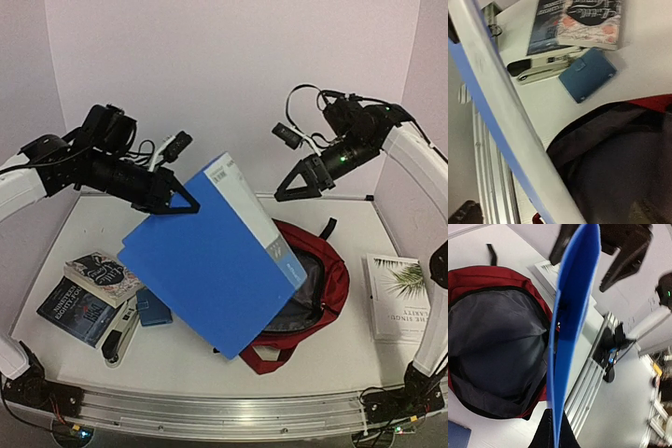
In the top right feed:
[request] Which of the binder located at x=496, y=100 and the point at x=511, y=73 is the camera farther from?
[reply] The point at x=511, y=73
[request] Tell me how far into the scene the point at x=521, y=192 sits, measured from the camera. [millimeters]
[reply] 477 millimeters
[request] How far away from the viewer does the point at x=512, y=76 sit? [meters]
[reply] 0.534 meters
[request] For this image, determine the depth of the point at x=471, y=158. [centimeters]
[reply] 55.1 centimeters
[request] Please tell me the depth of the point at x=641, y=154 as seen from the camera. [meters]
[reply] 0.380 meters
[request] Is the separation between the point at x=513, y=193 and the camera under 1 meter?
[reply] Yep
